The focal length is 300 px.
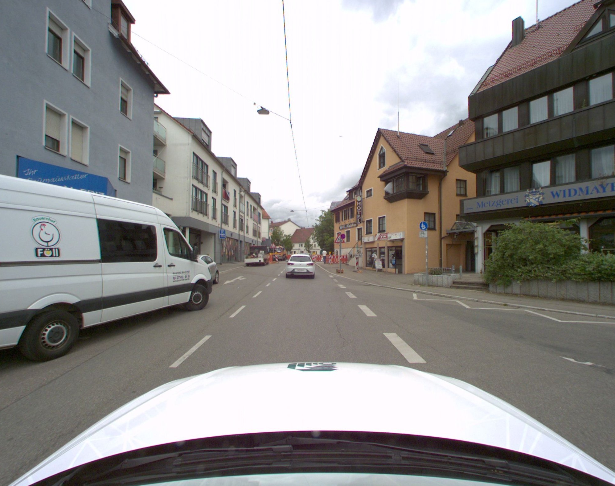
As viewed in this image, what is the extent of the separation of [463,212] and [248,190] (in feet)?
121

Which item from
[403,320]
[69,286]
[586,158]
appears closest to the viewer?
[69,286]

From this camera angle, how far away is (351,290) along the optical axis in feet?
40.1

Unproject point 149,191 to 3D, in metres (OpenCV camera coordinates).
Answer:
(-8.61, -2.77, 16.38)

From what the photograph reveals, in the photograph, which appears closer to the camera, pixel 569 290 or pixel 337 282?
pixel 569 290

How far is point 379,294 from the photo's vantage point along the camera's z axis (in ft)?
38.2

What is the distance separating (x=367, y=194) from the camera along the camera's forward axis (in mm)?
27384

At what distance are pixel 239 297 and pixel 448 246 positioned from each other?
1834 centimetres

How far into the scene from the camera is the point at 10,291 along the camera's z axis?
3.86 m

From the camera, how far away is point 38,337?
161 inches

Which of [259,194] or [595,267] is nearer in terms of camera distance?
[595,267]

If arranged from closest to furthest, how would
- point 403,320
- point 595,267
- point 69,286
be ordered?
point 69,286
point 403,320
point 595,267

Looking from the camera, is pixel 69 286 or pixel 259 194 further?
pixel 259 194

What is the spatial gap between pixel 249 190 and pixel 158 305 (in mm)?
44992

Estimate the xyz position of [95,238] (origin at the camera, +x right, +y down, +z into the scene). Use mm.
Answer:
(-3630, -70, 5128)

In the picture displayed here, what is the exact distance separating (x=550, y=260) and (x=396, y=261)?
1365 cm

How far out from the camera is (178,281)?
708 cm

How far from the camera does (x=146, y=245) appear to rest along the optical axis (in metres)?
6.54

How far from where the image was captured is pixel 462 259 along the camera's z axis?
23046 mm

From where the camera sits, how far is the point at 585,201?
1181 centimetres

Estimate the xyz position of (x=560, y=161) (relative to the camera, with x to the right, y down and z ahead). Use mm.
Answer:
(11223, -3551, 13289)

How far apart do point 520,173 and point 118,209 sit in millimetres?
16504

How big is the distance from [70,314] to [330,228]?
161ft
